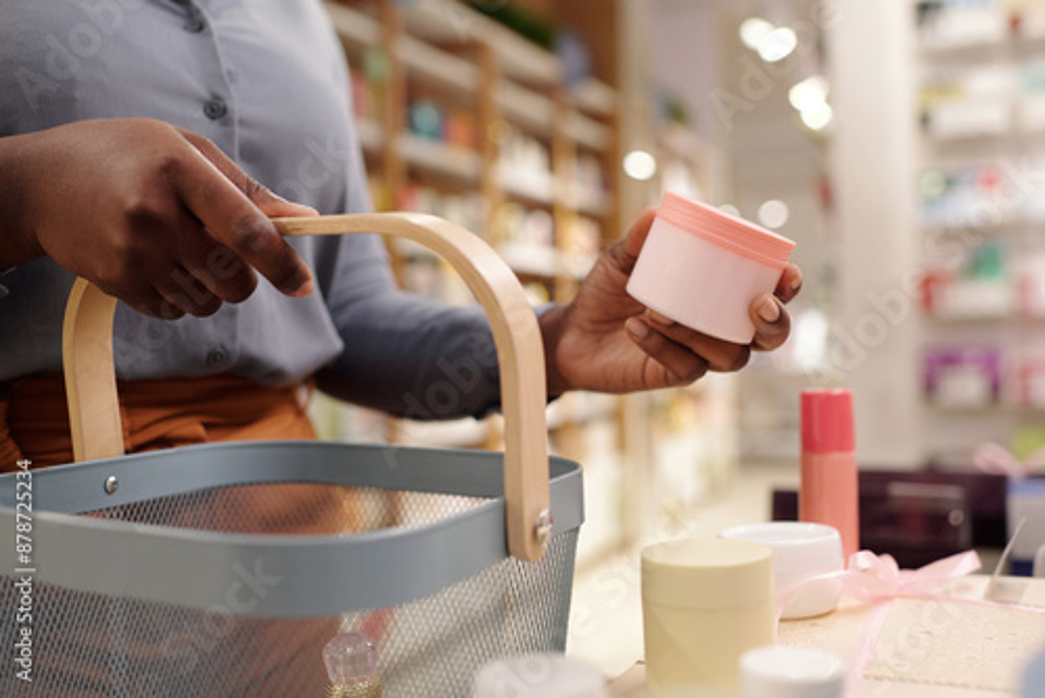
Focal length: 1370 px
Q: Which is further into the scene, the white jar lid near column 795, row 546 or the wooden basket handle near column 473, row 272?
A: The white jar lid.
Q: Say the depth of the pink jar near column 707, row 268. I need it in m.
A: Around 0.713 metres.
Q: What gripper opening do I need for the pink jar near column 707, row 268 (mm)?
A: Close to 72 millimetres.
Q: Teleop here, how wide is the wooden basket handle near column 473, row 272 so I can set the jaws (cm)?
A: Maybe 22.9 centimetres.
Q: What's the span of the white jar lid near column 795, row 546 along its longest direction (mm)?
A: close to 71 millimetres
